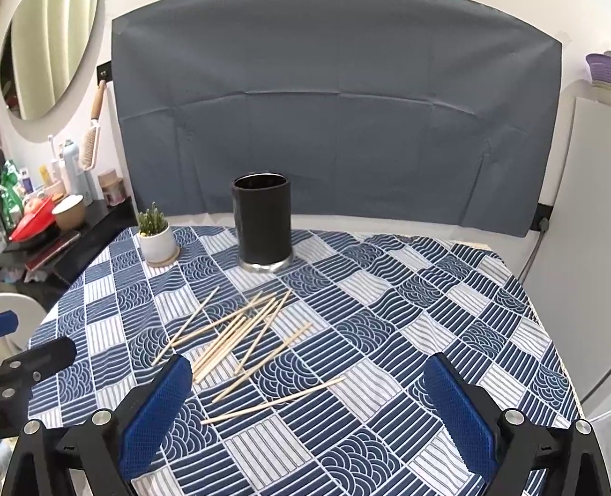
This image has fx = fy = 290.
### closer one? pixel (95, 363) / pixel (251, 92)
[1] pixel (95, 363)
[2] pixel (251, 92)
[1]

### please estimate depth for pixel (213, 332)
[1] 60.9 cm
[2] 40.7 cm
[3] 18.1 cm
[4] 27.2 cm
[2]

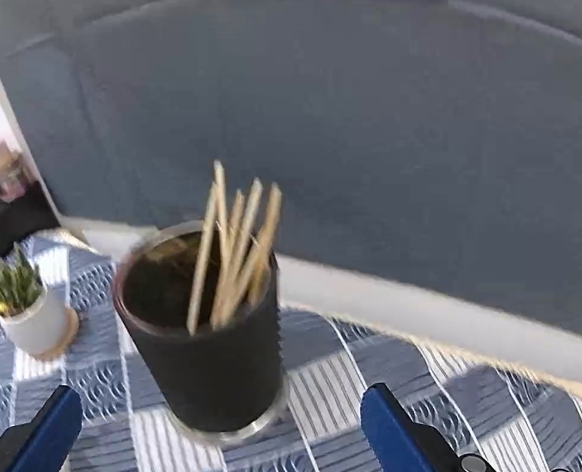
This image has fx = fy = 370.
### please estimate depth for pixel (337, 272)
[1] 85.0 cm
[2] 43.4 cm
[2]

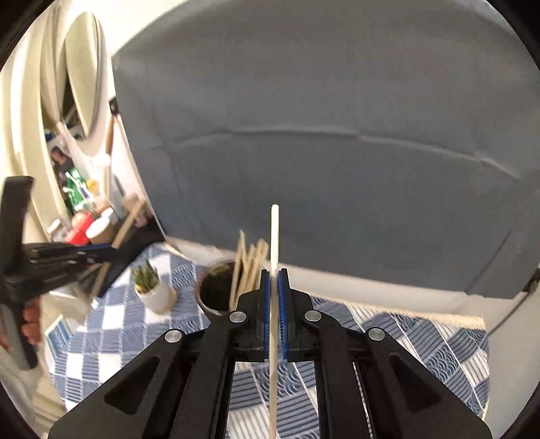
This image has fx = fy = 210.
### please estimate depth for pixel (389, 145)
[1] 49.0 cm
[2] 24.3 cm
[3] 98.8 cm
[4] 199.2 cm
[2]

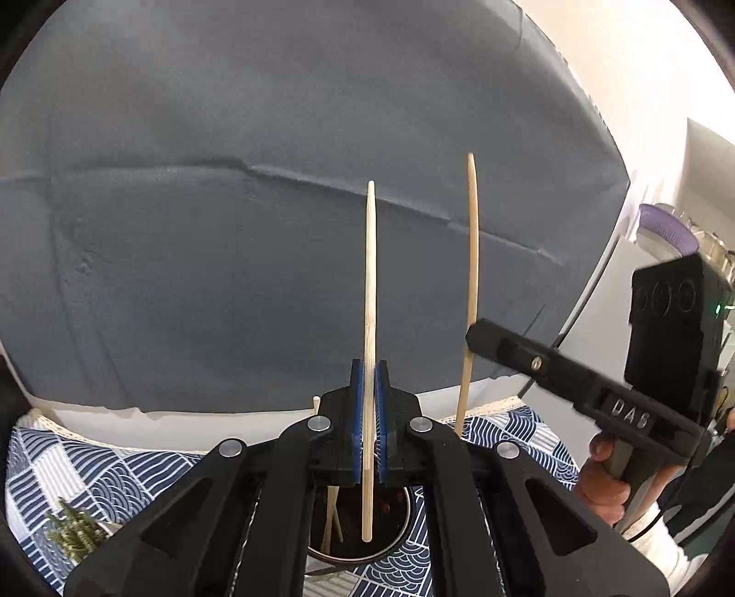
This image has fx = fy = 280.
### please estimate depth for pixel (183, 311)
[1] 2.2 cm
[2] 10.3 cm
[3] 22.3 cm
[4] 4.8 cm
[3]

